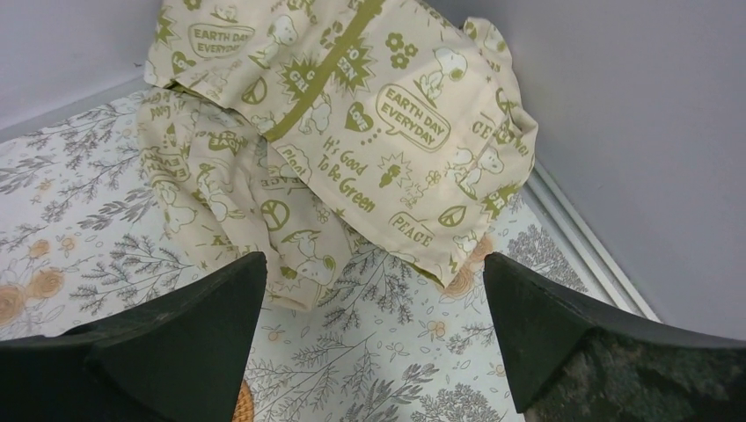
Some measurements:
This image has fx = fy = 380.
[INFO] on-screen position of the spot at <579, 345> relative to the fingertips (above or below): below
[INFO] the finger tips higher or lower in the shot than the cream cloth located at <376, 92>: lower
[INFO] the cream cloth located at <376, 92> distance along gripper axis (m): 0.226
